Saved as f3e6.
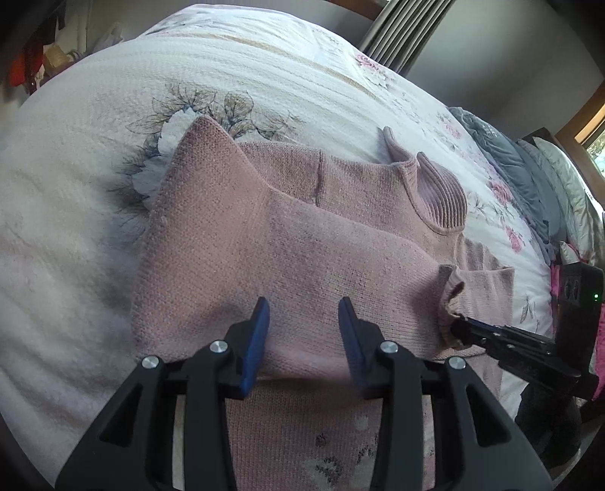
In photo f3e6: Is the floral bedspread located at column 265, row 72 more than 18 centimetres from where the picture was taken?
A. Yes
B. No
A.
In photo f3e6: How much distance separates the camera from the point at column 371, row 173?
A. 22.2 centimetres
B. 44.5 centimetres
A.
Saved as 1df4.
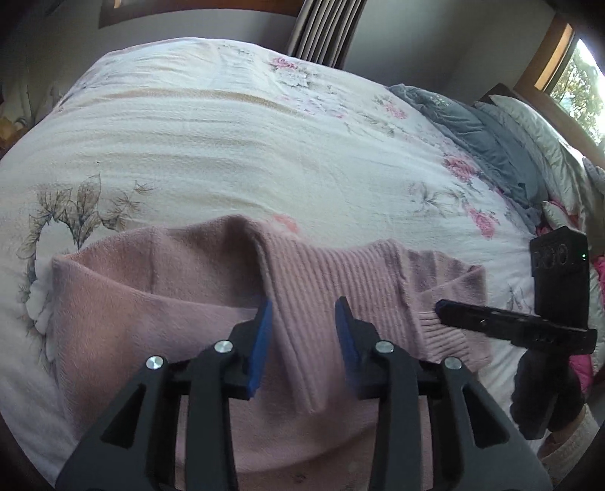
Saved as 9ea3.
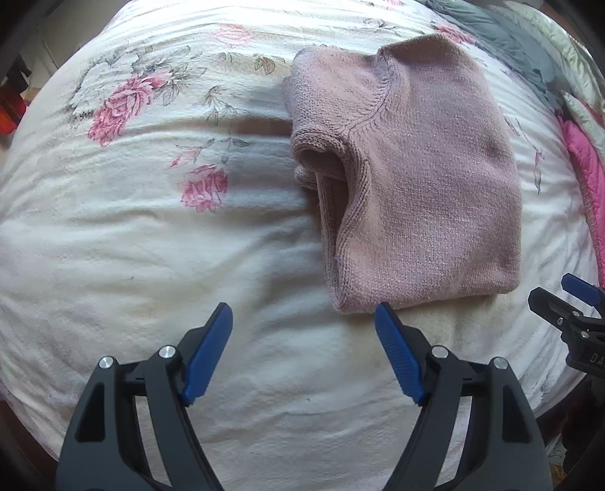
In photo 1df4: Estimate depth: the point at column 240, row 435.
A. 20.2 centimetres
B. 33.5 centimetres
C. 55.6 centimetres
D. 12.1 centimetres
D.
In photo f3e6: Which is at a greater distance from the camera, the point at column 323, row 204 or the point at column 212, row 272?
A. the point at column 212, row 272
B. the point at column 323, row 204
B.
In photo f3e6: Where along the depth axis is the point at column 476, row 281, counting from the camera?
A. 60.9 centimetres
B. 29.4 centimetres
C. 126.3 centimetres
B.
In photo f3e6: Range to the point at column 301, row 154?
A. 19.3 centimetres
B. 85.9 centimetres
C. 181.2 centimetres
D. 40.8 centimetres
A.
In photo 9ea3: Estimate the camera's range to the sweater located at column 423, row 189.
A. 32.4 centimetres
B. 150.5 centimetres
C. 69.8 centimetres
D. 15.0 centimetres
D.
